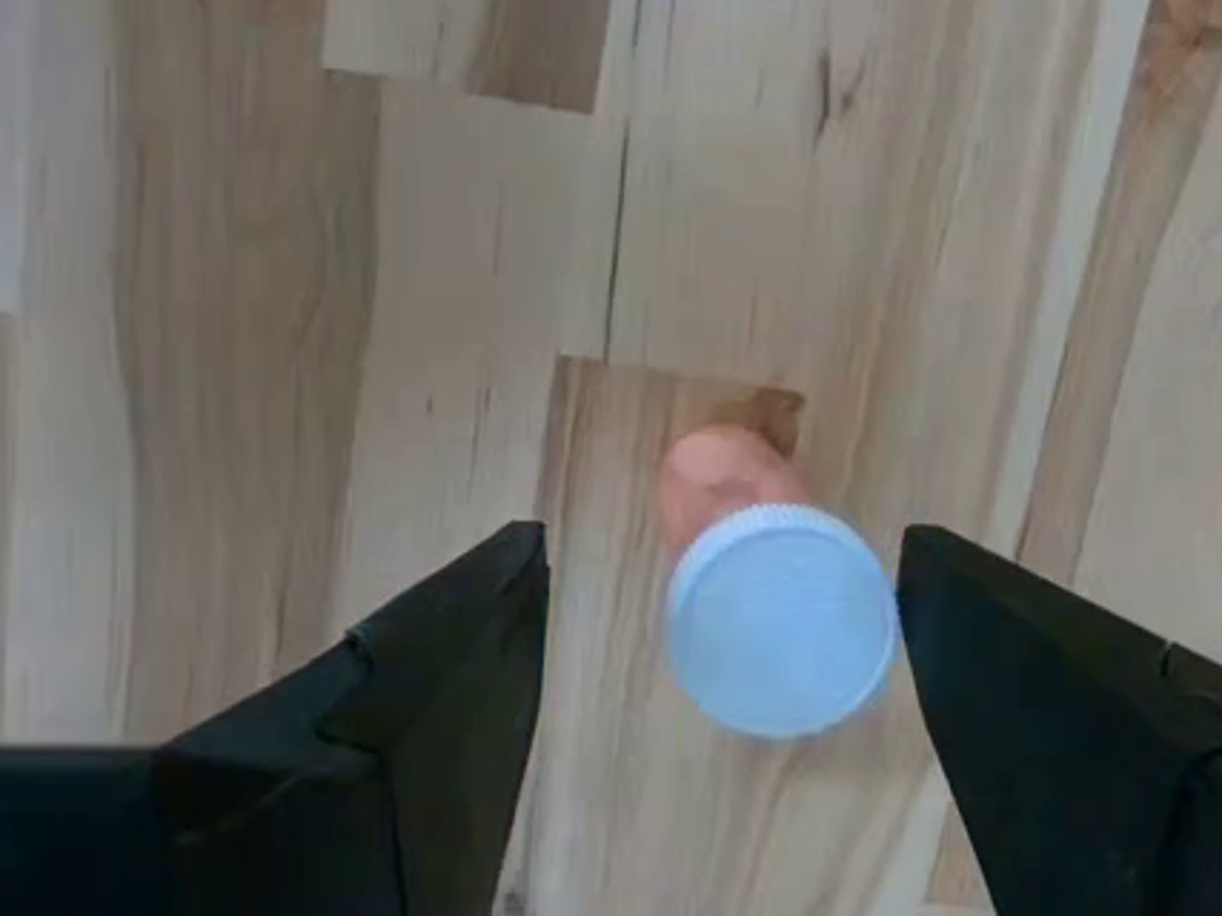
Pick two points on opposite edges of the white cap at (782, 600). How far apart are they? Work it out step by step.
Actual size ≈ 3.4 cm
Opposite edges: (782, 505), (782, 737)
Size in the image = 737 − 505 = 232 px
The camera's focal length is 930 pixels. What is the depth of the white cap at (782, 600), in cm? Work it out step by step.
Distance = focal length × actual size / size in the image = 930 × 3.4 / 232 = 13.6 cm
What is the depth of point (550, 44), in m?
0.15
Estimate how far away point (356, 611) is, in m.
0.18
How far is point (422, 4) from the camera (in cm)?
15.3
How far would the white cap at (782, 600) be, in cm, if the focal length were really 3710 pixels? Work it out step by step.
Distance = focal length × actual size / size in the image = 3710 × 3.4 / 232 = 54.4 cm
